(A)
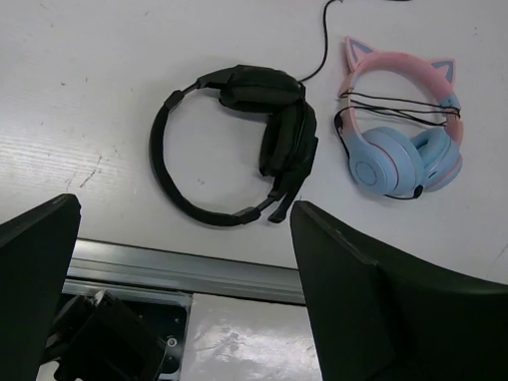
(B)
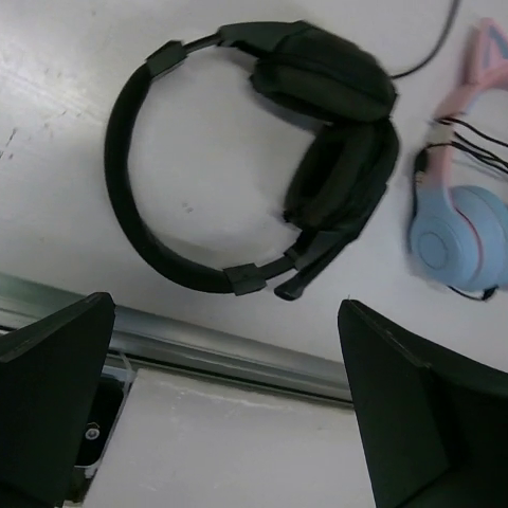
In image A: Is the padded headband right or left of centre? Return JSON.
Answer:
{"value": "right"}
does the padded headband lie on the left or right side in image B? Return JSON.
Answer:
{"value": "right"}
